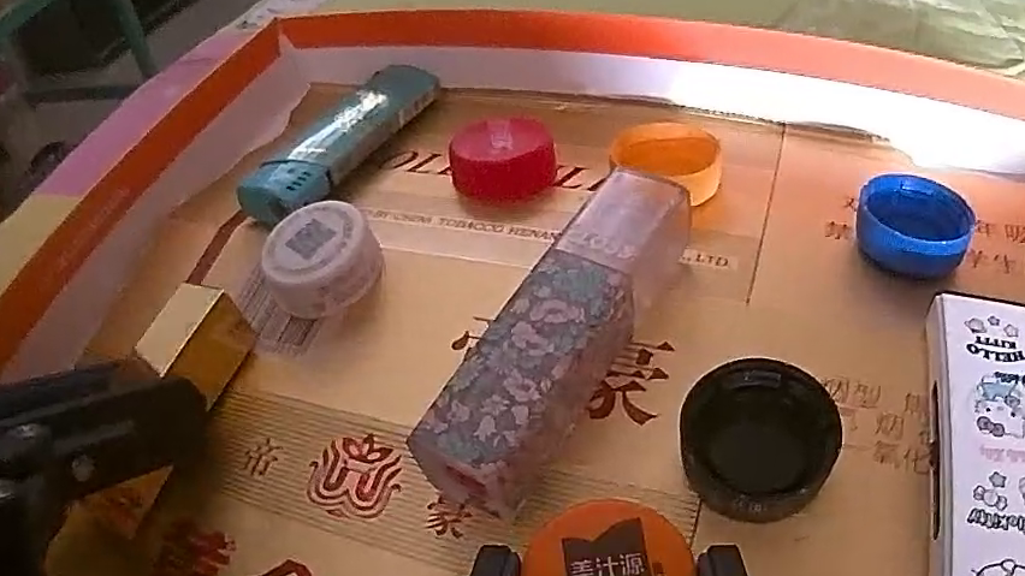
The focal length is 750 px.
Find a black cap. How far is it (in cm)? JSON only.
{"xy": [758, 423], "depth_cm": 13.7}
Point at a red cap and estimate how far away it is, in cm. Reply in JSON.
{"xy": [497, 158], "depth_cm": 19.3}
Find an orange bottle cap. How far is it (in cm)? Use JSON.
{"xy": [604, 575], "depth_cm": 11.9}
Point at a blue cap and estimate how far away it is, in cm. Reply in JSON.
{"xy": [912, 223], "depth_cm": 17.9}
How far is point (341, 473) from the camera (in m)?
0.15
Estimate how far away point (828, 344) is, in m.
0.16
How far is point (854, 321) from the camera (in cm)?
16.4
